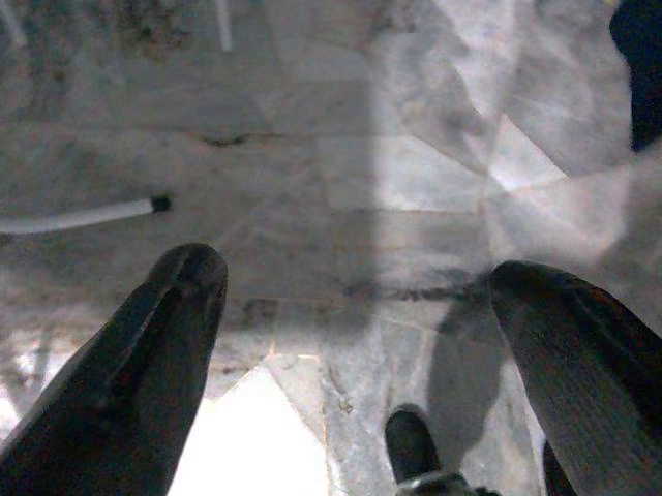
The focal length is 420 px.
What is the distance between the surface at [566, 358] and the surface at [126, 151], measured point to point? I need it in inches.
35 inches

what depth is the surface at [507, 272] at
I need it in inches.
4 inches

What's the distance from my viewpoint to the surface at [54, 326]? I need it in inches.
27 inches

If I'm looking through this camera, how far away is the surface at [432, 451]? I need it in inches.
23 inches

Find the depth of the surface at [36, 156]. I need it in inches.
32 inches

Looking at this photo, what's the depth of the surface at [566, 358]? I need it in inches.
3 inches

